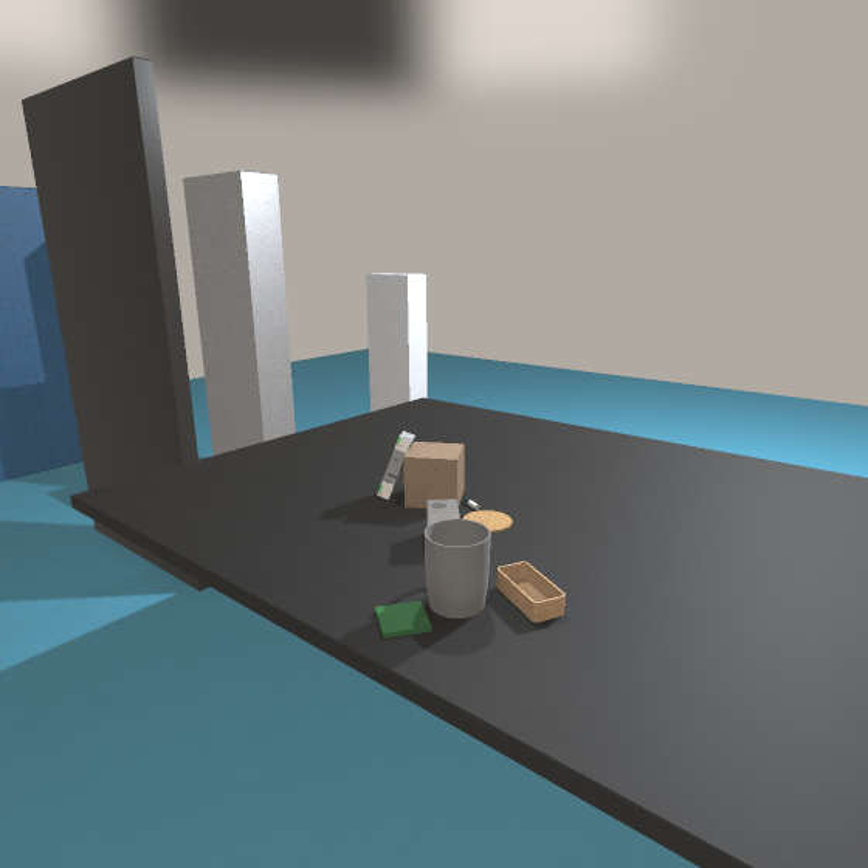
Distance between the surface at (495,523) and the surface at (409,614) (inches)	13
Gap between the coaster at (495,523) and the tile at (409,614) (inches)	10
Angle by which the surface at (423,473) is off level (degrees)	90
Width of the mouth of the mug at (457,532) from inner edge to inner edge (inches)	3
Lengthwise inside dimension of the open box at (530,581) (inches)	4
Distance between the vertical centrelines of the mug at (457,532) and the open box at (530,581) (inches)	4
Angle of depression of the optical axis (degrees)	16
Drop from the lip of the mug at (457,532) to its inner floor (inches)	4
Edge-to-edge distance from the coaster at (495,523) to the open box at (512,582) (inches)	7
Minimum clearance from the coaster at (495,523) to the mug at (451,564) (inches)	7
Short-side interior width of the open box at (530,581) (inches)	2
